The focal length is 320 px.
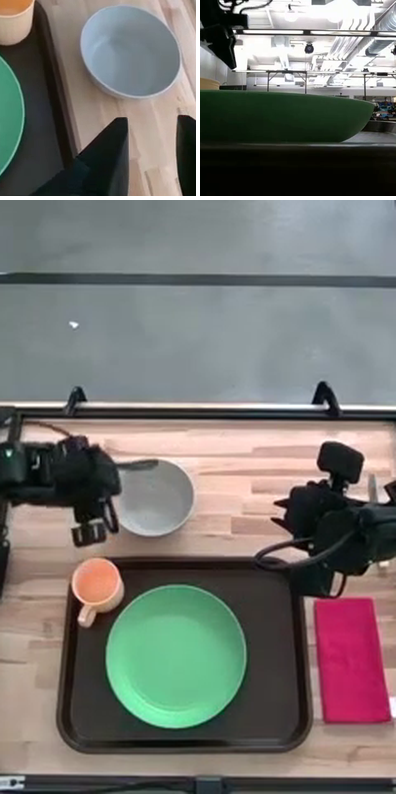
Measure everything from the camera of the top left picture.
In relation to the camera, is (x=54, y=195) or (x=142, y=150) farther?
(x=142, y=150)

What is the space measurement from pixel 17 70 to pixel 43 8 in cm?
12.2

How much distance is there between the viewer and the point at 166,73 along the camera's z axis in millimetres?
520

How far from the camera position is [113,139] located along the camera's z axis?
0.279ft

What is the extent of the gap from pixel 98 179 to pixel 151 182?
0.451 meters

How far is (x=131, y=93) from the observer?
53.6cm

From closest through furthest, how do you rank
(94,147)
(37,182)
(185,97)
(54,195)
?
1. (54,195)
2. (94,147)
3. (37,182)
4. (185,97)

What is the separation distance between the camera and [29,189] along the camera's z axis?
1.470 feet

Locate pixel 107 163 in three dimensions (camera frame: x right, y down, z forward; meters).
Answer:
(0.002, 0.014, 0.072)

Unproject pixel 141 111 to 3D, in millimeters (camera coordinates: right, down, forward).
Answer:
(74, 22, 535)

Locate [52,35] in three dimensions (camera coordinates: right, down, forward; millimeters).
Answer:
(-78, -109, 549)

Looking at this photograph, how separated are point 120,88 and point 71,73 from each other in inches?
3.37

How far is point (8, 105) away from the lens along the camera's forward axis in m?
0.459

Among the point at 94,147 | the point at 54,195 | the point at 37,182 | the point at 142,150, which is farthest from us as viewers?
the point at 142,150

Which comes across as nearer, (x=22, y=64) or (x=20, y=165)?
(x=20, y=165)

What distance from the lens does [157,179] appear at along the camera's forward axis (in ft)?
1.631

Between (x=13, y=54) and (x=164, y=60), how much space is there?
0.827 feet

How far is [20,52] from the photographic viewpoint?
1.702ft

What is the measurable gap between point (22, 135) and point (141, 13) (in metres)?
0.282

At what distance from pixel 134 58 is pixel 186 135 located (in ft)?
1.609

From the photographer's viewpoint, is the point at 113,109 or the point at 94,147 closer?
the point at 94,147

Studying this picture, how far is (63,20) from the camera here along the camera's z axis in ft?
1.865

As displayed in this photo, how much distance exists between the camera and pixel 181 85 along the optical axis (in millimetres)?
574
